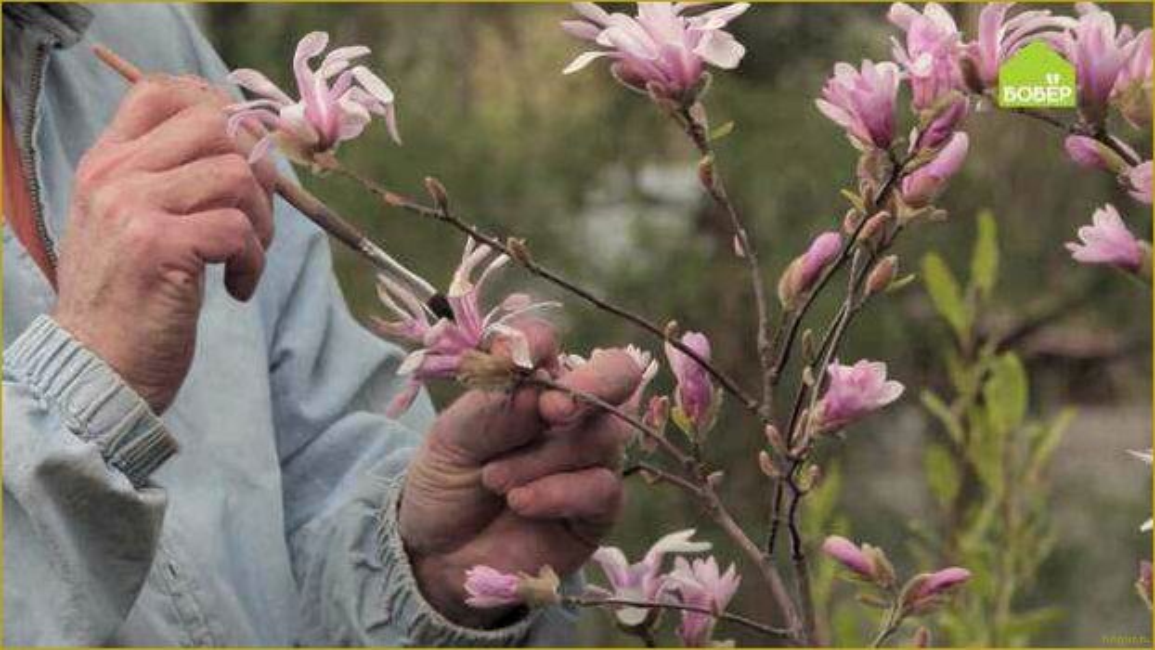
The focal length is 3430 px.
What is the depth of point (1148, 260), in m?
1.23
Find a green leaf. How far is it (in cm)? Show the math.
Position in the image: (946, 294)
Endpoints: (927, 253), (966, 337)
Span in pixels = sqrt((966 - 927)^2 + (337 - 253)^2) = 93 px
Actual span: about 5.3 cm
Distance = focal length * actual span / span in pixels = 3430 * 5.3 / 93 = 195.5 cm
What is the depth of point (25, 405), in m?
1.53
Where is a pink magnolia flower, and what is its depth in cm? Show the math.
Position in the image: (452, 324)
Endpoints: (398, 368), (524, 294)
Span in pixels = sqrt((524 - 398)^2 + (368 - 294)^2) = 146 px
Actual span: about 5.5 cm
Distance = focal length * actual span / span in pixels = 3430 * 5.5 / 146 = 129.2 cm
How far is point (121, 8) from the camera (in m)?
1.90
